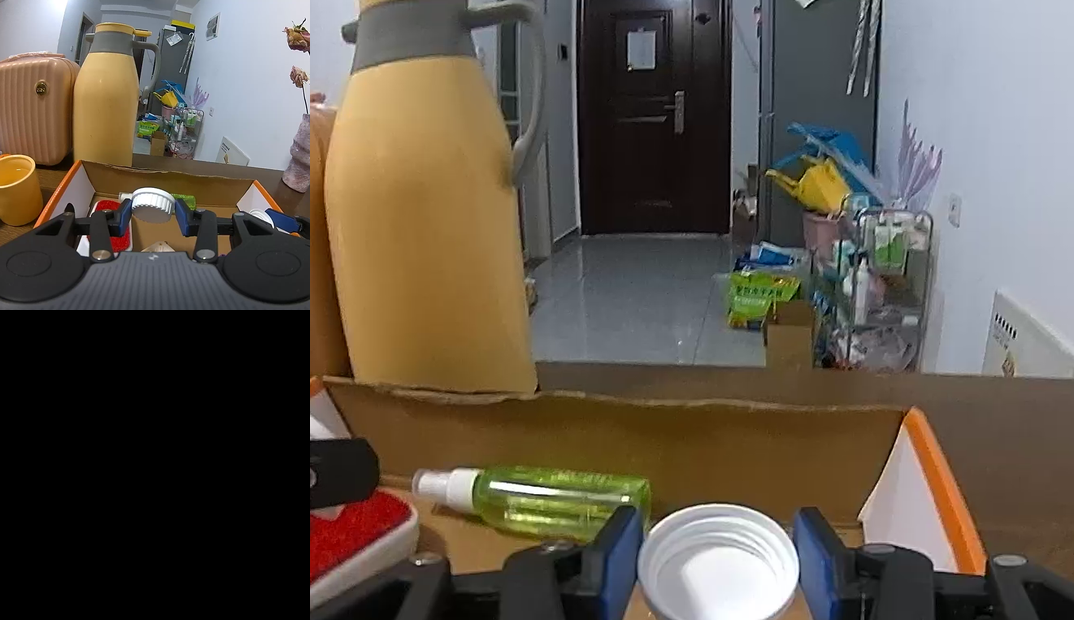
Ranking the spot at pixel (798, 1) and the green spray bottle near (546, 497) by distance from the camera, which comes out farther? the spot at pixel (798, 1)
Give the depth of the spot at pixel (777, 72) relative to the camera. 2.71 m
Looking at this photo, what's the depth of the spot at pixel (802, 403)? 0.43 m
What's the length of the vector from the spot at pixel (828, 208) to the spot at pixel (798, 1)? 1.07 m
